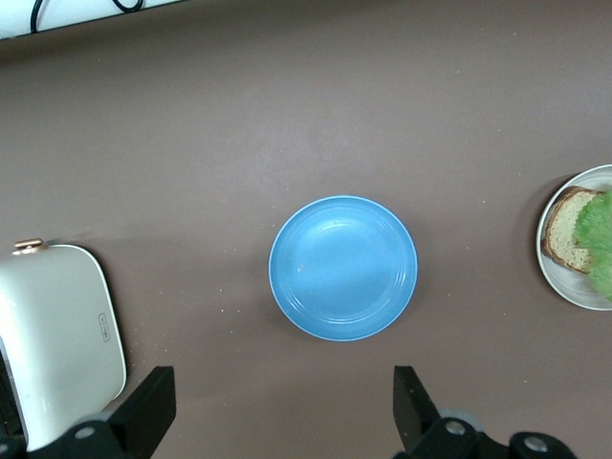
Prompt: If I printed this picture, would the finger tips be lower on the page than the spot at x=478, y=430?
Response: no

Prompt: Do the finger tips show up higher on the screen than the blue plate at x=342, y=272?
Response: no

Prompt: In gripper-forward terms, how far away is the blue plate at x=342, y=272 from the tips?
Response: around 347 millimeters

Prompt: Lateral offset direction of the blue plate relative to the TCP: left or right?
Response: right

